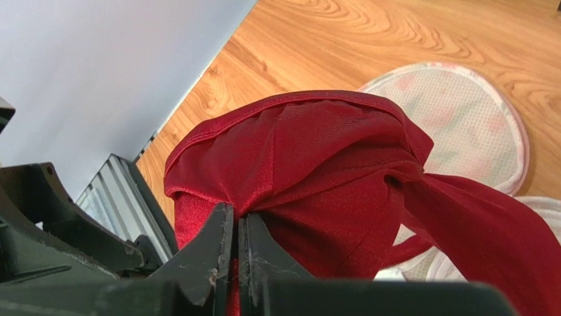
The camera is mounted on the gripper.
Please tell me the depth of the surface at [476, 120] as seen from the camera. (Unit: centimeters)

That's 38.6 centimeters.

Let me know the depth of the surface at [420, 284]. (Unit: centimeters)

3.5 centimeters, roughly.

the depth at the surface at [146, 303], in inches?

The depth is 1.3 inches.

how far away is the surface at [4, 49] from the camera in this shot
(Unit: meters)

I'd say 0.530 meters.

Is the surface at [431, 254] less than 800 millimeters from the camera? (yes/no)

yes

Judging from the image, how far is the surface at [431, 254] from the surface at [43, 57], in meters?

0.572 meters or so.

